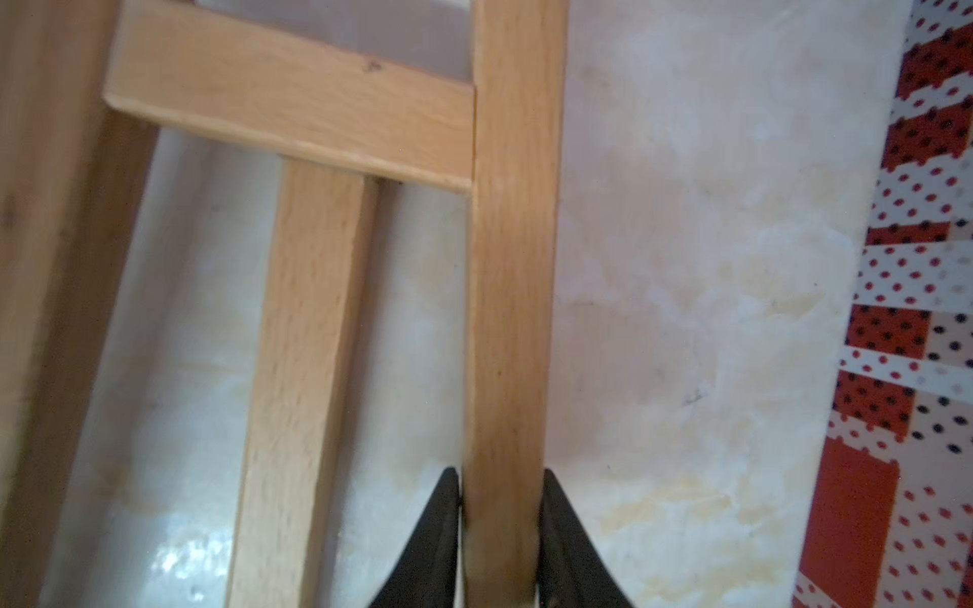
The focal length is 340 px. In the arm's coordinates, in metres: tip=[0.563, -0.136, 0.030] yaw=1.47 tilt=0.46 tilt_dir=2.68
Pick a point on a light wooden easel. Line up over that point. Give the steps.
Light wooden easel: pixel (356, 117)
Where the gripper would land: (491, 493)
Gap right in the image ≈ -0.032 m
Gap up in the image ≈ 0.085 m
Image right, in the arm's axes = (cos(yaw), sin(yaw)) = (cos(1.47), sin(1.47)) = (0.101, 0.995)
Image up, in the arm's axes = (-sin(yaw), cos(yaw)) = (-0.995, 0.101)
Move = gap right × image right + gap up × image up = -0.032 × (0.101, 0.995) + 0.085 × (-0.995, 0.101) = (-0.088, -0.023) m
Target = tip + move = (0.563, -0.136) + (-0.088, -0.023) = (0.475, -0.159) m
Distance to move = √((-0.088)² + (-0.023)²) = 0.091 m
Lined up before moving (within 0.02 m)? 0.091 ≥ 0.02, so no
